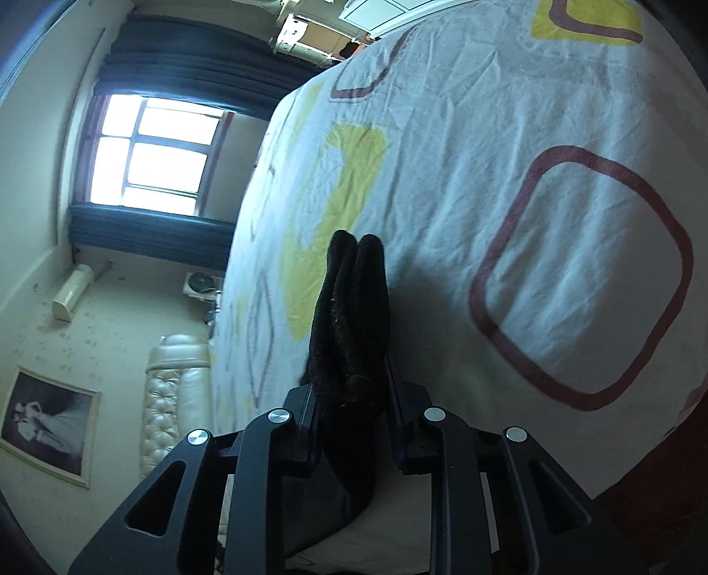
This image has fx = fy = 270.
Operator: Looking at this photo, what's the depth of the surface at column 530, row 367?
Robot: about 10.0 cm
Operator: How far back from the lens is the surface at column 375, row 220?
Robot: about 22.3 cm
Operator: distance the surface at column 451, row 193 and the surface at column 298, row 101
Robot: about 82.7 cm
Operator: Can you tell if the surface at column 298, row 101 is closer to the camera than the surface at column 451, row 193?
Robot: no
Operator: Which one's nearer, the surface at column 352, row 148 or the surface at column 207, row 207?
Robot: the surface at column 352, row 148
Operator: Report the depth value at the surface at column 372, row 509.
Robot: about 16.5 cm
